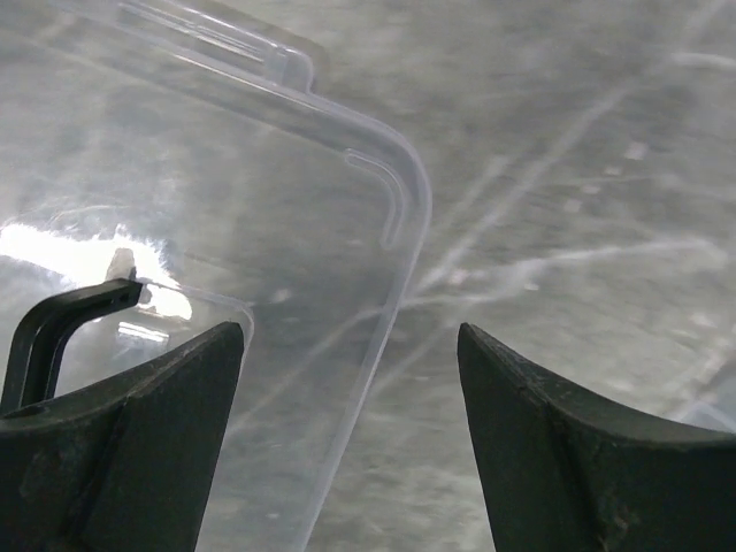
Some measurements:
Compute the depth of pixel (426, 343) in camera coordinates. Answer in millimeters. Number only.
181

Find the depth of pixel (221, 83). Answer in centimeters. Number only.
14.1

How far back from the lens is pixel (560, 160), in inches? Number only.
6.5

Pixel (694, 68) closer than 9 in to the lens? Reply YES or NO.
YES

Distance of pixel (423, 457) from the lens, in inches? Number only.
7.8

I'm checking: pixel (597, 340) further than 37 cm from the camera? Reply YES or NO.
NO

